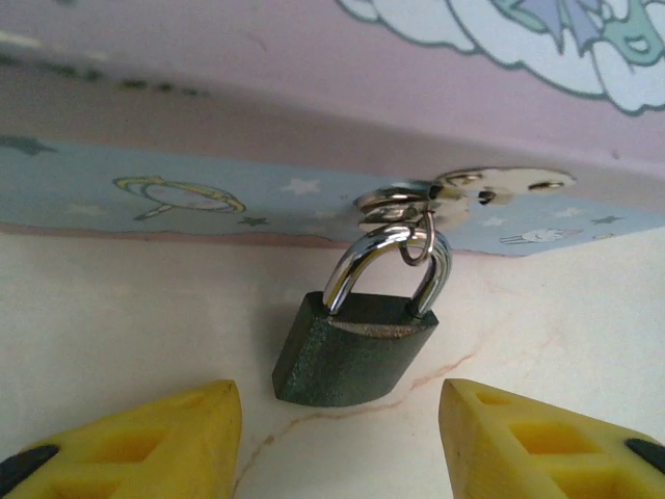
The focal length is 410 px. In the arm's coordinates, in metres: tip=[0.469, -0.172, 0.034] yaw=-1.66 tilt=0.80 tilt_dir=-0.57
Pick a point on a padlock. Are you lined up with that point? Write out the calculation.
Padlock: pixel (351, 343)
Spot straight below the gripper: (339, 400)
Offset right in the image ~ -0.002 m
Offset up in the image ~ 0.013 m
Image right, in the arm's axes = (cos(yaw), sin(yaw)) = (cos(-1.66), sin(-1.66)) = (-0.089, -0.996)
Image up, in the arm's axes = (-sin(yaw), cos(yaw)) = (0.996, -0.089)
Move = offset right * image right + offset up * image up = -0.002 * (-0.089, -0.996) + 0.013 * (0.996, -0.089) = (0.013, 0.001) m
New position = tip + move = (0.469, -0.172) + (0.013, 0.001) = (0.482, -0.171) m
Length of the move = sqrt(0.013**2 + 0.001**2) = 0.013 m
Lined up (within 0.02 m)? 0.013 < 0.02, so yes
